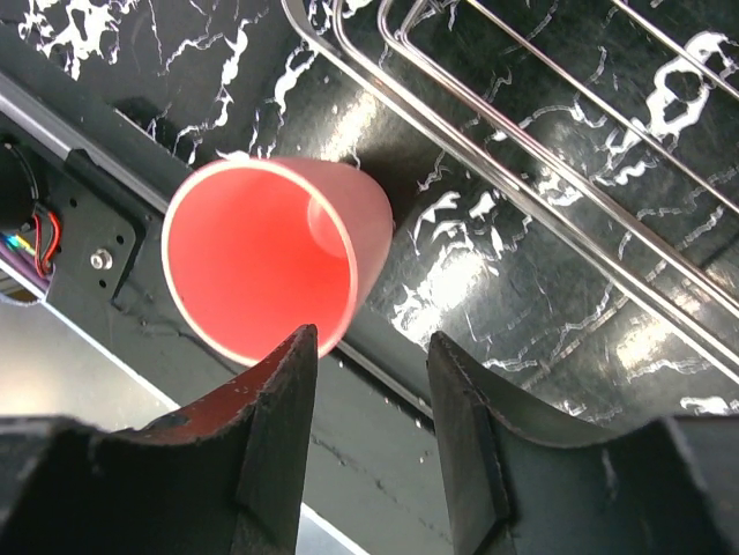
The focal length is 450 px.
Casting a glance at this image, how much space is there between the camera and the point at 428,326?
26.6 centimetres

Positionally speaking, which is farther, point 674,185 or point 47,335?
point 47,335

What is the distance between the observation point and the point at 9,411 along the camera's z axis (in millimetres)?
404

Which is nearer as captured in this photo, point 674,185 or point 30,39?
point 674,185

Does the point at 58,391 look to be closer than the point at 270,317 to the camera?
No

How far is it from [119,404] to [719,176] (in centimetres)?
42.1

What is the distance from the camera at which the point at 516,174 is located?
226mm

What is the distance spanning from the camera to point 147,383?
34.2 centimetres

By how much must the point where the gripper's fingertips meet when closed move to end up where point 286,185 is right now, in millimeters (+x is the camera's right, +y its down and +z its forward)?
(-40, -66, 70)

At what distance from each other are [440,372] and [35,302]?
1.199ft

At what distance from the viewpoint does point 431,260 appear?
0.25m

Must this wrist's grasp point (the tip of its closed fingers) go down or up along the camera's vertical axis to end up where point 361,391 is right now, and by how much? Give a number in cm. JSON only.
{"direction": "down", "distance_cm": 5.1}

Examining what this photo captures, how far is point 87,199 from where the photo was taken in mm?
294

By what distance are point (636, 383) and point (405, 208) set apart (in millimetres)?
157

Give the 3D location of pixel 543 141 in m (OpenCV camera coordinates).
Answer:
(0.082, -0.068, 0.218)

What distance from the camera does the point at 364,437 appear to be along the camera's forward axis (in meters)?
0.30

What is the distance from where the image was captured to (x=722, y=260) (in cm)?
21.3

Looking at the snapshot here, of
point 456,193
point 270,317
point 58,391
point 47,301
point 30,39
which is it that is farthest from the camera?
point 58,391

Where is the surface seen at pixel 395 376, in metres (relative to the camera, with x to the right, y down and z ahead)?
(0.013, 0.059, 0.287)

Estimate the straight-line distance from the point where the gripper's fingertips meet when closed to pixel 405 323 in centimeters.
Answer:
12.2

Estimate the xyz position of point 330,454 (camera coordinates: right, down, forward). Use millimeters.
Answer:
(-30, 119, 312)

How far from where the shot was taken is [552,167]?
220 mm

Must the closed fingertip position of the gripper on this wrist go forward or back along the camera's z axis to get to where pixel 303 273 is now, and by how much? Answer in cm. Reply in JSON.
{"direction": "forward", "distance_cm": 8.1}

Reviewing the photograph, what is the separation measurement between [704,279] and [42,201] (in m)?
0.40

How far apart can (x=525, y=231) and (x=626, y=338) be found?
3.07 inches

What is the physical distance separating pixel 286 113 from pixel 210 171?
10.9 cm

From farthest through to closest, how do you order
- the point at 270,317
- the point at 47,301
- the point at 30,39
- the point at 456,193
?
the point at 47,301
the point at 30,39
the point at 456,193
the point at 270,317
